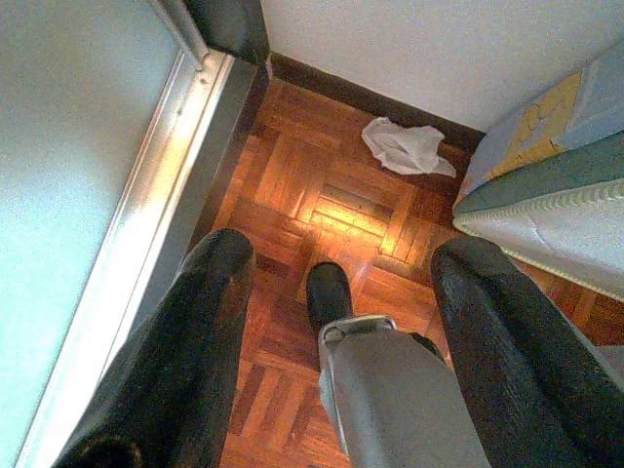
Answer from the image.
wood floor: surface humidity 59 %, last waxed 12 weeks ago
Please report the distance between the lens and the parquet floor seen at (x=322, y=205). Measure in inches. Digits only.
26.7
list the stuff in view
gripper fingers, parquet floor, white cloth or tissue, wall, baseboard, frosted panel, mattress-like item
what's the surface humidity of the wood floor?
59 %
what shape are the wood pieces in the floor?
They're narrow rectangular strips set in blocks.
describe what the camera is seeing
Two dark gripper fingers and a grey arm-like part point down at a wooden parquet floor, with a crumpled white cloth by the wall and a mattress-like item on the right.
What's the distance to point (x=604, y=221) from the camera position? Measure in inches. Digits only.
13.1
How far does the camera sit from the crumpled white cloth seen at (x=408, y=147)? Measure in inches. Digits only.
26.1
